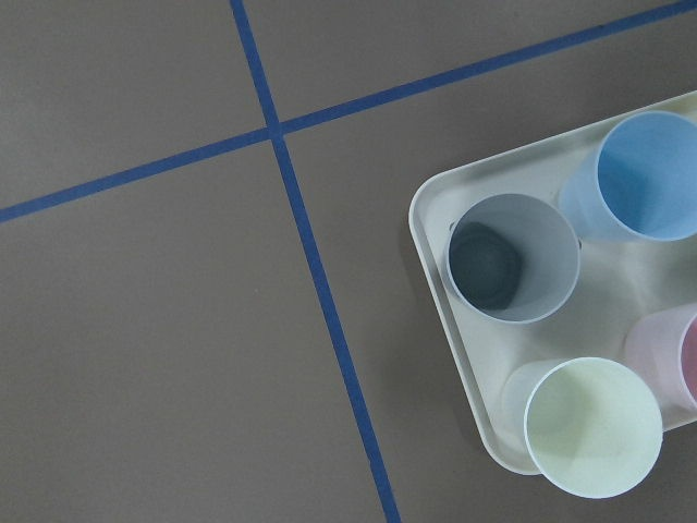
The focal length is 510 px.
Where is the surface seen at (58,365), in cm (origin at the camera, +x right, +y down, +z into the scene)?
(-21.4, 7.4, 37.3)

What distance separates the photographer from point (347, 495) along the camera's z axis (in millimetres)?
361

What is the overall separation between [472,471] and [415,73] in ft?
0.977

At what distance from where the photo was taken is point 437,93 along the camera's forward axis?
38.8cm

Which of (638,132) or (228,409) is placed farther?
(228,409)

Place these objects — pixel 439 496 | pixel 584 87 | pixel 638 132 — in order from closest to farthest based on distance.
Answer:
pixel 638 132, pixel 439 496, pixel 584 87

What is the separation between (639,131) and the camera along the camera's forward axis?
1.024ft

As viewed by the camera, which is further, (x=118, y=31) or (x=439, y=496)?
(x=118, y=31)

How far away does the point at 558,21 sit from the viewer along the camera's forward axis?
1.285 ft

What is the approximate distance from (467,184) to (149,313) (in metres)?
0.255

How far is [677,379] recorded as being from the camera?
0.945 feet

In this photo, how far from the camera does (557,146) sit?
1.244 feet

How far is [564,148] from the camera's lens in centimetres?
38.0

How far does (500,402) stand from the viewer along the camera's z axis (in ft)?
1.190

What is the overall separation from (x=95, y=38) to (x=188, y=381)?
27.6cm

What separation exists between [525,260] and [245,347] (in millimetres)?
210

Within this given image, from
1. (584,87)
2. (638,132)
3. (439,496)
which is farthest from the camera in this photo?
(584,87)

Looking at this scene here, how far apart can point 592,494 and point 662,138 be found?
216mm

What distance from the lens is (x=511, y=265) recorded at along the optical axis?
0.368 metres

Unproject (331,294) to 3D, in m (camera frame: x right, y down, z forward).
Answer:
(-0.013, 0.022, 0.374)

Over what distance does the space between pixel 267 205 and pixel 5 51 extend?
24.2cm

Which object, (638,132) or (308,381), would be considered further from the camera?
(308,381)

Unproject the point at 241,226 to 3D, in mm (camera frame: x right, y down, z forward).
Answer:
(-81, -29, 380)
